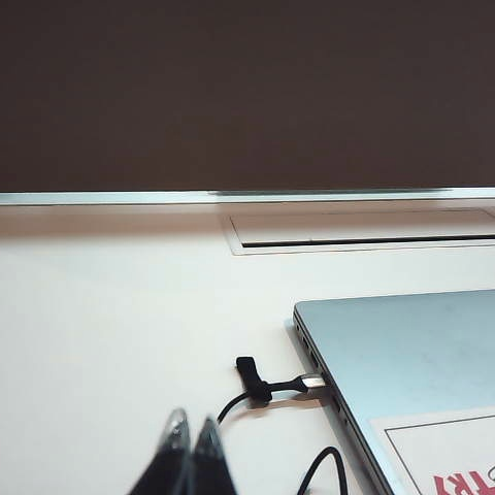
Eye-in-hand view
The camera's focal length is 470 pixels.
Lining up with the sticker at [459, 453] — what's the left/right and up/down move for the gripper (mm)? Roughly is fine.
Right by 134 millimeters and down by 154 millimeters.
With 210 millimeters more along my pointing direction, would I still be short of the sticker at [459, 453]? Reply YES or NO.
NO.
